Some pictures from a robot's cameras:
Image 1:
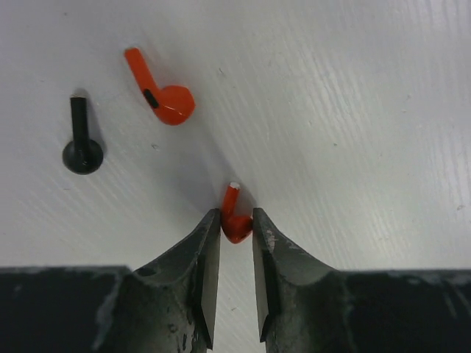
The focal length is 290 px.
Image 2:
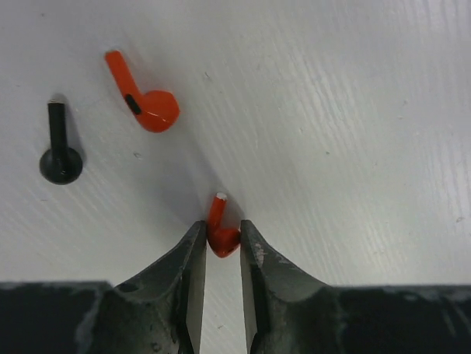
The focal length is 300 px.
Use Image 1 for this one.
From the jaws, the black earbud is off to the left as seen in the photo.
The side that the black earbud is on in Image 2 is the left.
